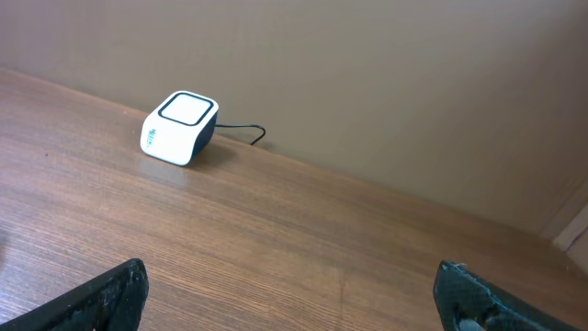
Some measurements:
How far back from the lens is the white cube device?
Roughly 473 millimetres from the viewpoint.
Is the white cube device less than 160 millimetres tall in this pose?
Yep
